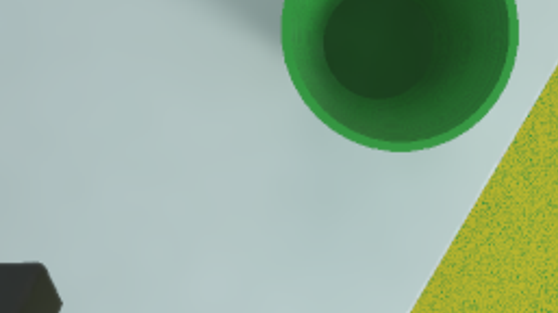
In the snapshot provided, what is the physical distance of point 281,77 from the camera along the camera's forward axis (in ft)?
0.989

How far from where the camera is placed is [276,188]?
30.6 centimetres

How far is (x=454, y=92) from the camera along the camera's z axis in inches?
9.70

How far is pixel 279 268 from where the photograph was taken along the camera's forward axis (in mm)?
310
